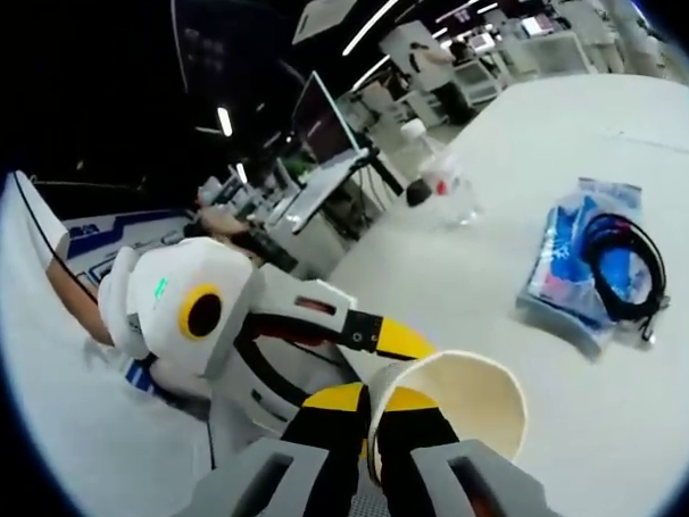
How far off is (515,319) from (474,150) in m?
0.470

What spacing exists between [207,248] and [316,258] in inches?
65.26

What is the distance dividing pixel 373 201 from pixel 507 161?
1.670 m

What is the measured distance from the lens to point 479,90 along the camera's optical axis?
188.0cm

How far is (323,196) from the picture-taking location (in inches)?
21.37

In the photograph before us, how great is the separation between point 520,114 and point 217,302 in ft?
2.565

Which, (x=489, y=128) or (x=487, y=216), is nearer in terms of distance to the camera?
(x=487, y=216)

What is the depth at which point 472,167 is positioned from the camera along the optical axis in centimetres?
44.4

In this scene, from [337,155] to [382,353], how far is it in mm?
602

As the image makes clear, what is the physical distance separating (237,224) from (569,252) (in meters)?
2.460

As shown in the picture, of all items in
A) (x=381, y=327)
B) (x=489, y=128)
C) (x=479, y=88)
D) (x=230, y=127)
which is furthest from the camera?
(x=230, y=127)

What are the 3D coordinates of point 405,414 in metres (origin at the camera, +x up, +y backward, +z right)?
(-0.054, -0.069, 0.020)

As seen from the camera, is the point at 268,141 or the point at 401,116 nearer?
the point at 401,116

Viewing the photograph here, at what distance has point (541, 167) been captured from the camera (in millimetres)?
285

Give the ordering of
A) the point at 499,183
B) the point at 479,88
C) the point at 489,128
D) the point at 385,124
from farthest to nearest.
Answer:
the point at 385,124 → the point at 479,88 → the point at 489,128 → the point at 499,183

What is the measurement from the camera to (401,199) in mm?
573

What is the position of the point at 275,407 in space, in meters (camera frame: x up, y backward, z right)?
(-0.086, -0.117, -0.042)

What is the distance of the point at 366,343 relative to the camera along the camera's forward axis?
133mm

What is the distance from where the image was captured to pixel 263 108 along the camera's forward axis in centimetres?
374.6

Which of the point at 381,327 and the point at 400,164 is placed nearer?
the point at 381,327

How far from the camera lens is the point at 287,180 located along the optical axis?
1425 mm

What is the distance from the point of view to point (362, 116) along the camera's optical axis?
450.0 centimetres

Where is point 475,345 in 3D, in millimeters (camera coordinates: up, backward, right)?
(-89, -208, 133)
